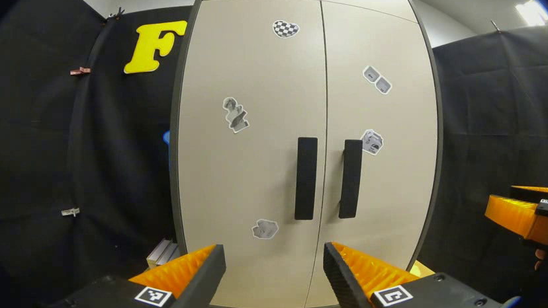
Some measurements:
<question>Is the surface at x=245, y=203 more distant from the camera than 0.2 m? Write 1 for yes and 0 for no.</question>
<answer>1</answer>
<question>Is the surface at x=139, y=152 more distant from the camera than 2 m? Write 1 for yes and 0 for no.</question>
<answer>0</answer>
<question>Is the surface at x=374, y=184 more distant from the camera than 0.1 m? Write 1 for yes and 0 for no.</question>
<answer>1</answer>
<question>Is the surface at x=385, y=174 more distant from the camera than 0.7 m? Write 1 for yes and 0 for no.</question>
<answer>0</answer>
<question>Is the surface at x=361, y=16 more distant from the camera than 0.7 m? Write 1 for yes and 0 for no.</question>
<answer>0</answer>
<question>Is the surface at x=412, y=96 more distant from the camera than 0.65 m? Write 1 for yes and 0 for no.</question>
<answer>0</answer>
